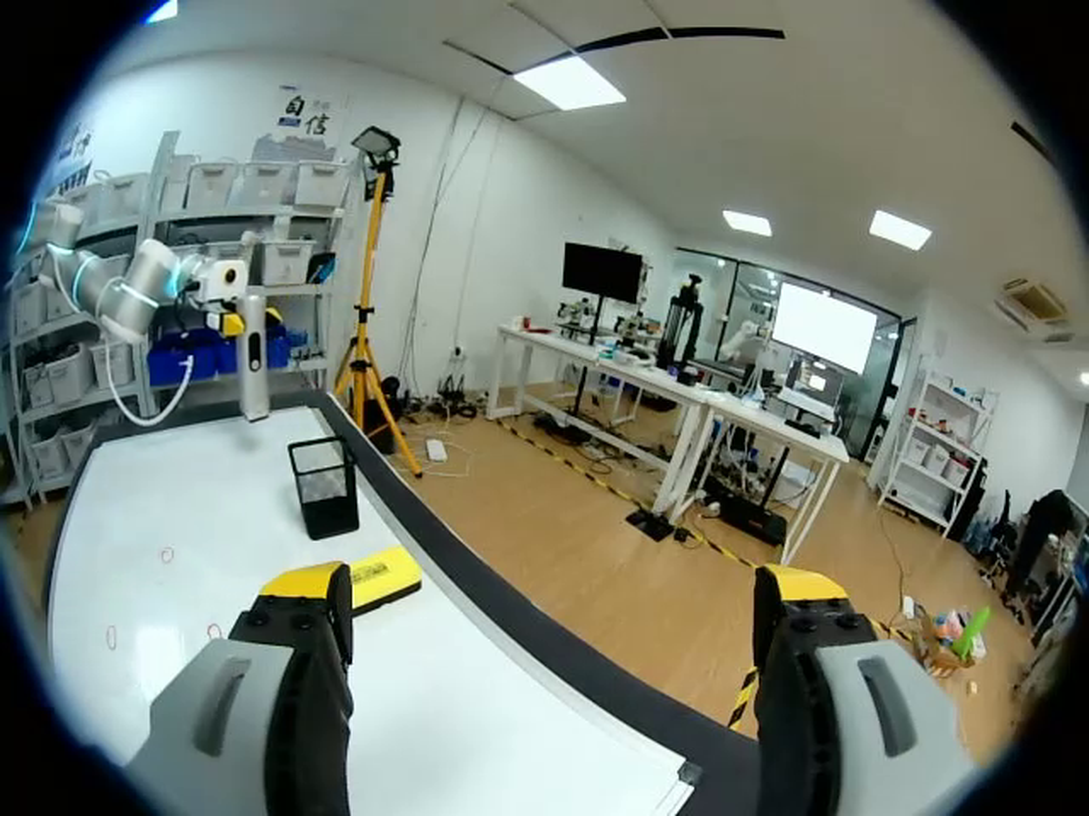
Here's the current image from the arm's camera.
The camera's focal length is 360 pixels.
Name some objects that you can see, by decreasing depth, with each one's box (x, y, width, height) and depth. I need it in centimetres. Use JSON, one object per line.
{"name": "black monitor", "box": [563, 243, 80, 60], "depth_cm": 240.5}
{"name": "white power strip", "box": [425, 439, 23, 23], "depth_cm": 210.2}
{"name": "yellow tripod", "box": [335, 167, 87, 311], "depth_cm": 162.0}
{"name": "large white screen", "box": [773, 282, 103, 92], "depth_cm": 147.8}
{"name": "white desk", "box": [667, 391, 182, 173], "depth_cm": 131.3}
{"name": "black mesh pen holder", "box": [288, 435, 71, 106], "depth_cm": 33.1}
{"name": "yellow whiteboard eraser", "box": [351, 546, 71, 69], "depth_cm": 30.8}

